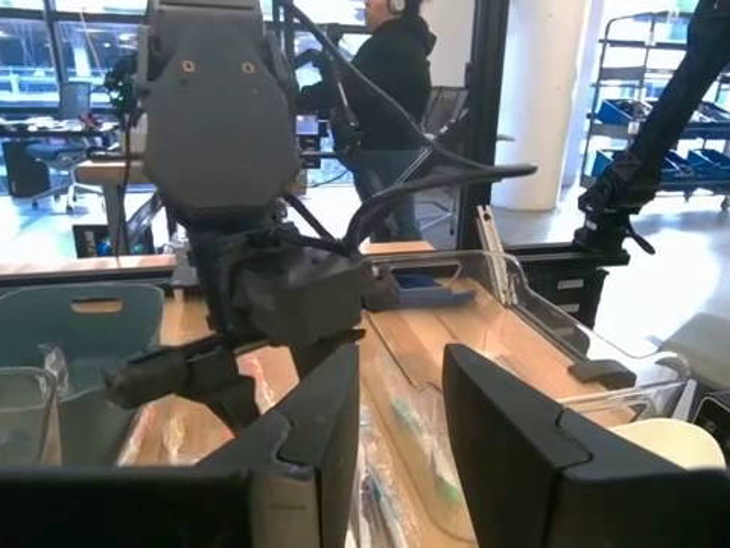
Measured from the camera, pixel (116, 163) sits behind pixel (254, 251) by 151 centimeters.
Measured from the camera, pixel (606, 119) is 398 centimeters away.
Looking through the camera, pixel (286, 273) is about 25 centimeters away.
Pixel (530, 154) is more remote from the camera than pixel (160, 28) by 355 centimeters.
